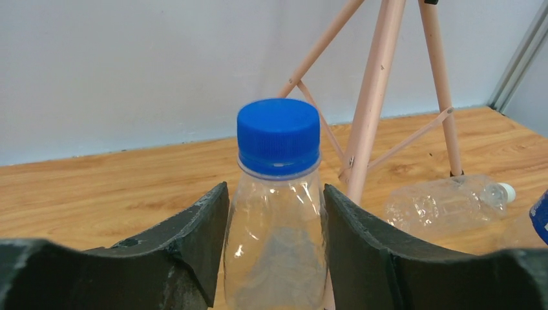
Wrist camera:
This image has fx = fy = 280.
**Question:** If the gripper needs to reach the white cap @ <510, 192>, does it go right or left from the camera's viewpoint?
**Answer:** right

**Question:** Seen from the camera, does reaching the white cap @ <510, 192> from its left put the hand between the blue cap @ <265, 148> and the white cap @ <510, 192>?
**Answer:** yes

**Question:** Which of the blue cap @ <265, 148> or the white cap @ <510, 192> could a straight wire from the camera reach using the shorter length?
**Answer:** the blue cap

